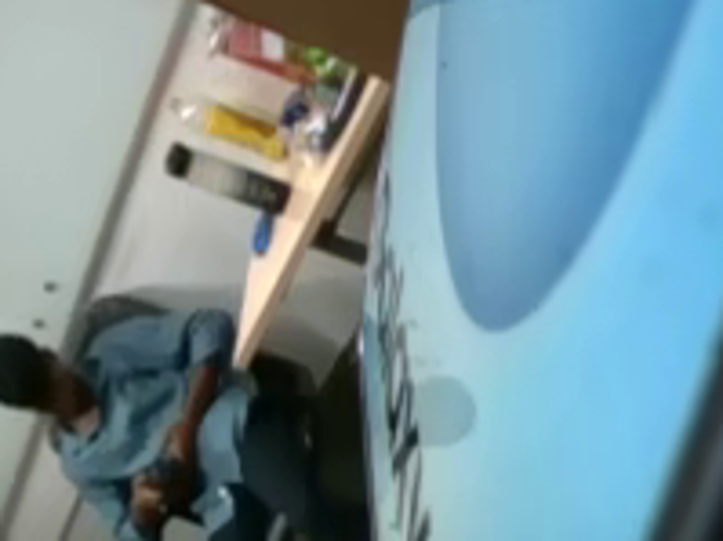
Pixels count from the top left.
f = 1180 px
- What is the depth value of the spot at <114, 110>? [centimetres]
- 230.7 centimetres
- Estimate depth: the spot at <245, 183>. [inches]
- 84.4 inches
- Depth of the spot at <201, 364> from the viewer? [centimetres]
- 240.2 centimetres
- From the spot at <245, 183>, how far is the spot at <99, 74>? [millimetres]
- 376 millimetres
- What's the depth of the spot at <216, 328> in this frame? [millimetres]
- 2413 millimetres
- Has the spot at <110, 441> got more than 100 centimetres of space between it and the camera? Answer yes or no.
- yes
